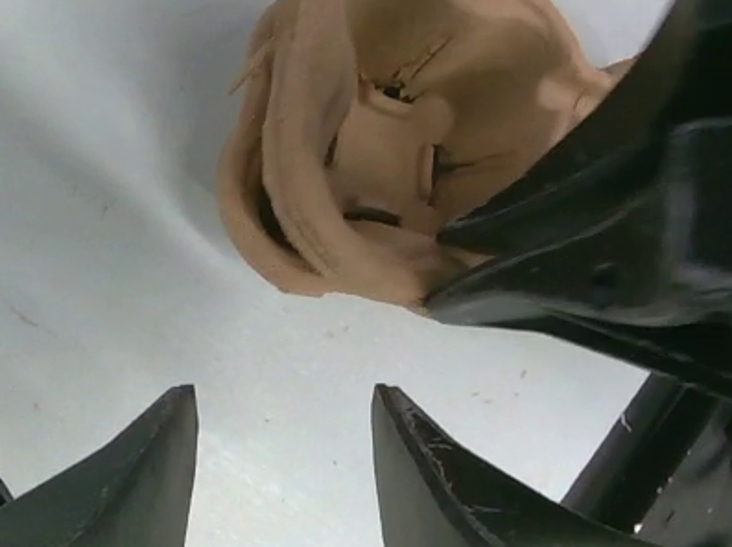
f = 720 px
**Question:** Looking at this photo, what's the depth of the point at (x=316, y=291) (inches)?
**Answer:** 7.8 inches

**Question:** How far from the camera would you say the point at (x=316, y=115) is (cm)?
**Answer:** 18.2 centimetres

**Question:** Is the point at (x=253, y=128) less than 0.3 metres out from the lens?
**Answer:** yes

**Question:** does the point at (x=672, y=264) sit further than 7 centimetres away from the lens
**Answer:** yes

